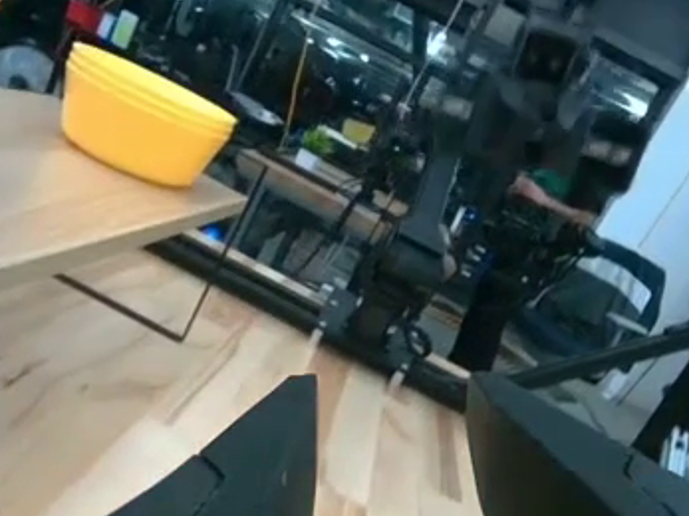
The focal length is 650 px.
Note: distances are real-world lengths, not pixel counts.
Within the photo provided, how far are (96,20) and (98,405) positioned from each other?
4551mm

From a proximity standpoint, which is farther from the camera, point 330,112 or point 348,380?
point 330,112

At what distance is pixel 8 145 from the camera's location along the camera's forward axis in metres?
0.358

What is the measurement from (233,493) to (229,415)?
1.505ft

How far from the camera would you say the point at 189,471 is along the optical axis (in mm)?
69

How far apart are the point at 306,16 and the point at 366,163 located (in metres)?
2.233

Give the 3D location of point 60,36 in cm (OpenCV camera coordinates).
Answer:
(-191.7, -149.1, 439.3)

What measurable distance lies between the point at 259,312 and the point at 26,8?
4.421 metres

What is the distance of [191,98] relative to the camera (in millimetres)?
502

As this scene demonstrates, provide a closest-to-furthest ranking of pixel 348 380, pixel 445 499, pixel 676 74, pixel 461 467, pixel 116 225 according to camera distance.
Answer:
pixel 116 225, pixel 445 499, pixel 461 467, pixel 348 380, pixel 676 74

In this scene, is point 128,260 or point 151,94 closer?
point 151,94

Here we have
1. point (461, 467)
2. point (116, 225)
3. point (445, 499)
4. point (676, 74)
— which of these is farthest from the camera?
point (676, 74)

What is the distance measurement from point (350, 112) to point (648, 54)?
1.988 meters

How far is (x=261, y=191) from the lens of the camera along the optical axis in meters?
2.076

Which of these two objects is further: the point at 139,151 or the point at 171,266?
the point at 171,266

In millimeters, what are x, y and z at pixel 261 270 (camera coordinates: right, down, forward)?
(-119, 19, 923)

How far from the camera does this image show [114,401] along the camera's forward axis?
0.444 m

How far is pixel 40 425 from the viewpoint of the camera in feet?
1.254

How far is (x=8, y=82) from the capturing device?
3.962 meters

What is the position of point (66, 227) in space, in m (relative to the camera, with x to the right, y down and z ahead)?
(-0.124, -0.014, 0.287)

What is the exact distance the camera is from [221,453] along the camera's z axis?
0.073 metres

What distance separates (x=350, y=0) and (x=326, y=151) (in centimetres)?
214.7

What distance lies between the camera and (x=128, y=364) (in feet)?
1.647
